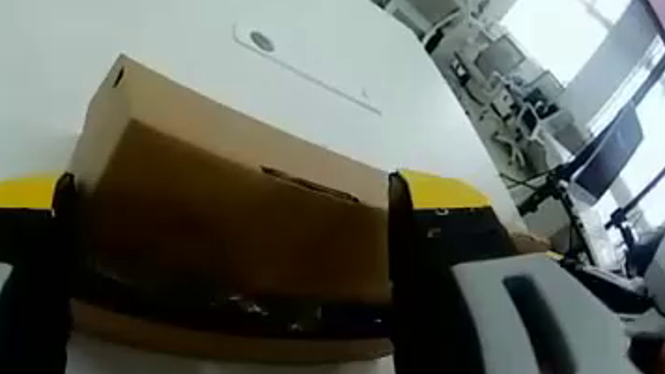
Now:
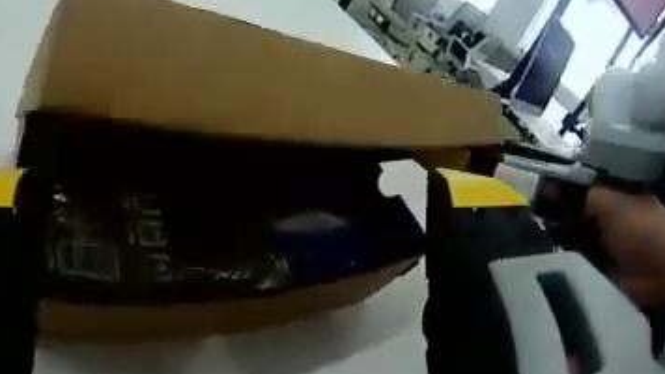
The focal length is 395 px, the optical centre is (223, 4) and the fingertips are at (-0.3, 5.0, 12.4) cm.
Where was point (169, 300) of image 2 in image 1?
[193, 321]
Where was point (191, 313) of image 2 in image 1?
[213, 338]
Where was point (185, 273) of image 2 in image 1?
[211, 299]
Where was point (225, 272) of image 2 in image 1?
[253, 305]
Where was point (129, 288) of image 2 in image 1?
[159, 302]
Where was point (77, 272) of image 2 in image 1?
[113, 274]
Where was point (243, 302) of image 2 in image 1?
[265, 338]
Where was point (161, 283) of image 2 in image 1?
[188, 303]
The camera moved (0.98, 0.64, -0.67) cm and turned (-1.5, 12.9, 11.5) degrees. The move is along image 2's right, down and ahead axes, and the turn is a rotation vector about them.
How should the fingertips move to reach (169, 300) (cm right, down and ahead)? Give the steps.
Match in image 1: (193, 321)
Lens distortion: too large to triangulate
Depth by eye ~ 15.3 cm
Right of the camera ~ -2.7 cm
Down from the camera ~ 14.5 cm
Offset = (right, down, depth) - fingertips = (-2.7, 14.5, 15.3) - (-0.3, 5.0, 12.4) = (-2.4, 9.5, 2.9) cm
Between the fingers? no
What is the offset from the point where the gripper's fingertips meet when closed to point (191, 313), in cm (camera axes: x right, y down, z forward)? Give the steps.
Match in image 1: (213, 338)
Lens distortion: too large to triangulate
Depth by eye ~ 16.3 cm
Right of the camera ~ -1.7 cm
Down from the camera ~ 16.5 cm
Offset = (right, down, depth) - fingertips = (-1.7, 16.5, 16.3) - (-0.3, 5.0, 12.4) = (-1.4, 11.5, 3.9) cm
Between the fingers? no
